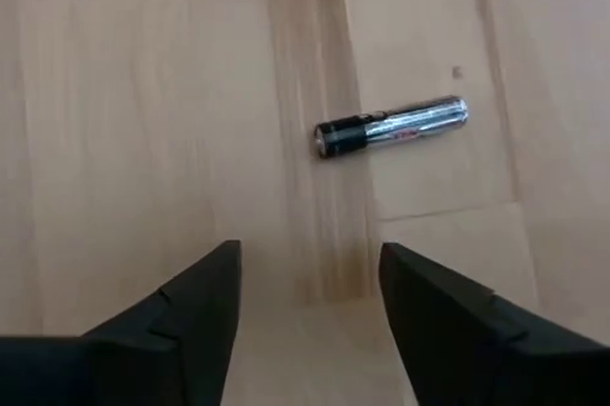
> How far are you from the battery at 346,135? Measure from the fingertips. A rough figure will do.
Around 0.03 metres.
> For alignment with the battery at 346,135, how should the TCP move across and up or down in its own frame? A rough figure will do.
0.01 metres right and 0.03 metres up.
